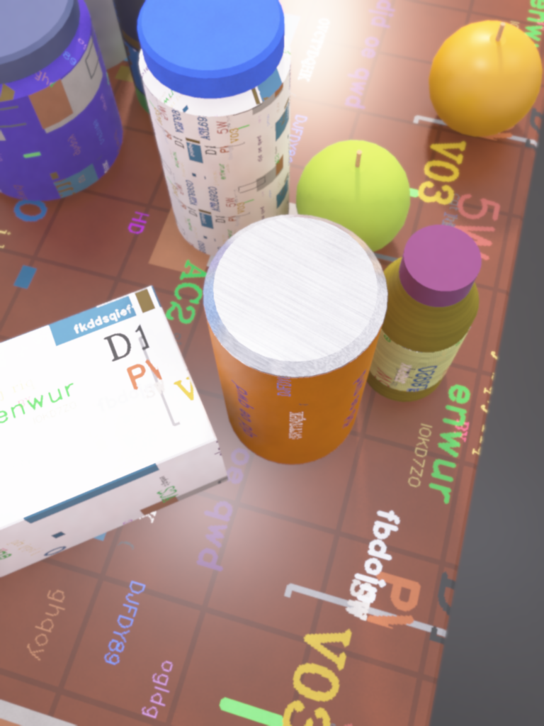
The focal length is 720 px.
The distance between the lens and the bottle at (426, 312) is 29.1 cm.
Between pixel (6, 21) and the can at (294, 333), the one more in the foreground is the can at (294, 333).
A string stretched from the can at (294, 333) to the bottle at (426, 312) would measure 7.0 cm.
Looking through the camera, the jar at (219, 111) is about 29.4 cm away.
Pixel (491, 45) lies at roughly 38.5 cm from the camera.
